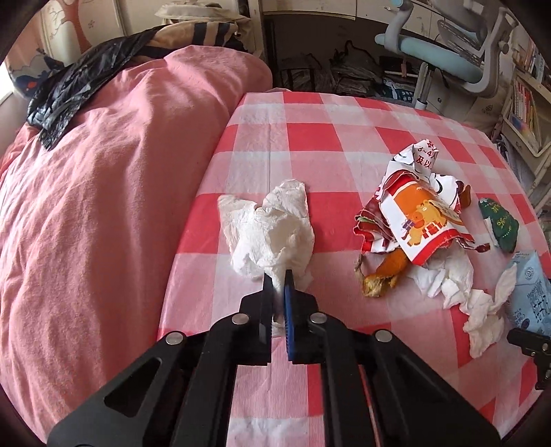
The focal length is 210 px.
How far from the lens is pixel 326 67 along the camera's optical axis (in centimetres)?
102.1

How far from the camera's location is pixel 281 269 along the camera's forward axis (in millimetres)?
115

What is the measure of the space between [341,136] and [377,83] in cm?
125.6

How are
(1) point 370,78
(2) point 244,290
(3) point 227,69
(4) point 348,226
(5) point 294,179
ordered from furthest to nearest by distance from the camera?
(1) point 370,78, (3) point 227,69, (5) point 294,179, (4) point 348,226, (2) point 244,290

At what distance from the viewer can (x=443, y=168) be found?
18.5 centimetres

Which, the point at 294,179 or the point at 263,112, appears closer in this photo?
the point at 294,179

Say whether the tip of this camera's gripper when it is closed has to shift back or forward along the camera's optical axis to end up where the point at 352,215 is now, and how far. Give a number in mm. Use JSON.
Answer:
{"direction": "forward", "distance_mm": 25}

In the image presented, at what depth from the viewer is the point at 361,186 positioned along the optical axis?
171 mm

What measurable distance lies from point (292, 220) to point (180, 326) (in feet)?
0.33

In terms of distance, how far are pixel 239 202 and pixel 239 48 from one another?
0.62m

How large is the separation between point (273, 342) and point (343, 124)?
0.775ft

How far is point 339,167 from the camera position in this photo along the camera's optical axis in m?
0.19

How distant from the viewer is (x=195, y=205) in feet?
0.54

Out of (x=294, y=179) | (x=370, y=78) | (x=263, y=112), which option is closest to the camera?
(x=294, y=179)

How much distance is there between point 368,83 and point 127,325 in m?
1.45

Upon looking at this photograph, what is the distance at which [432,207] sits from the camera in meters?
0.11

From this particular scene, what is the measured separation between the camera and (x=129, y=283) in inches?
4.48

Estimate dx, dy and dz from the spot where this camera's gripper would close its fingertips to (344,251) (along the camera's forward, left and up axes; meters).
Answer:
(0.009, -0.048, 0.016)

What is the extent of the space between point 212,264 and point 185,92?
0.817 ft

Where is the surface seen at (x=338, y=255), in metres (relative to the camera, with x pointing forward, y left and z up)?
(0.138, -0.044, -0.021)

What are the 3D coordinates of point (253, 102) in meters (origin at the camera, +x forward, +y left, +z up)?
(0.263, 0.028, 0.171)

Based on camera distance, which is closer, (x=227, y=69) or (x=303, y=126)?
(x=303, y=126)

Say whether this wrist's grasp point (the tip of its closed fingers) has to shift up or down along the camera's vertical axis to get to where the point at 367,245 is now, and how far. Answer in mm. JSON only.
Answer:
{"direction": "up", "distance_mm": 20}

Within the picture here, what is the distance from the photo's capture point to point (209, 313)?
0.12 meters

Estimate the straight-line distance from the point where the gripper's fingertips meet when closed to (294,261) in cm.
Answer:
1.9

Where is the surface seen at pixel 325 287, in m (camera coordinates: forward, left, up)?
(0.126, -0.032, -0.040)

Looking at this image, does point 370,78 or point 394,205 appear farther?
point 370,78
